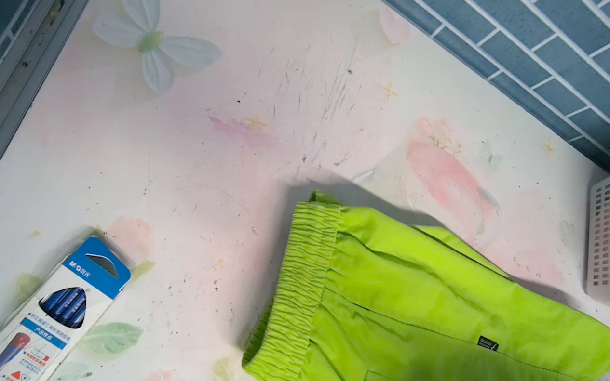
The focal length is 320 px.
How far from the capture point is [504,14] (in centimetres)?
49.1

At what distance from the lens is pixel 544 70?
539 mm

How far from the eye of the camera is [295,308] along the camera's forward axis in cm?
30.2

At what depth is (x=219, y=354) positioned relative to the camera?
11.59 inches

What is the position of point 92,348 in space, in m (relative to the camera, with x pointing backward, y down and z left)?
(-0.259, 0.126, 0.181)

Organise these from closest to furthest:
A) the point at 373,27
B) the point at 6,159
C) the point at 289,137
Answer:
the point at 6,159, the point at 289,137, the point at 373,27

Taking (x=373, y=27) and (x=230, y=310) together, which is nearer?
(x=230, y=310)

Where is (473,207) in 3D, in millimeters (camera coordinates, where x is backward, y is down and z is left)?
(-476, 27, -245)

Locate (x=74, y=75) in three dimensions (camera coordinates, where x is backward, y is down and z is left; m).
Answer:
(-0.317, -0.096, 0.213)

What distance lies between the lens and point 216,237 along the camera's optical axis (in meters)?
0.324

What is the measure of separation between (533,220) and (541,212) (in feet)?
0.084

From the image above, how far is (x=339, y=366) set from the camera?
32.1 cm

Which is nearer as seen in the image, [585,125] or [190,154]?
[190,154]

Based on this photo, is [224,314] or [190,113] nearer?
[224,314]

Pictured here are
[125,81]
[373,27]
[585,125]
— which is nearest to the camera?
[125,81]

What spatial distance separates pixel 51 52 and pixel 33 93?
41 millimetres

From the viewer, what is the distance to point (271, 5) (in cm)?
42.5

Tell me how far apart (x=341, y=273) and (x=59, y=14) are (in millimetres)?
394

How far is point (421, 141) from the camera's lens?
1.530ft

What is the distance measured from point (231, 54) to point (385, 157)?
217 millimetres

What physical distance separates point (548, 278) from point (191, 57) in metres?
0.586

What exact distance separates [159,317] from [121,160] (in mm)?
142

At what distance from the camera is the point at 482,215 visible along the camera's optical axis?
479mm
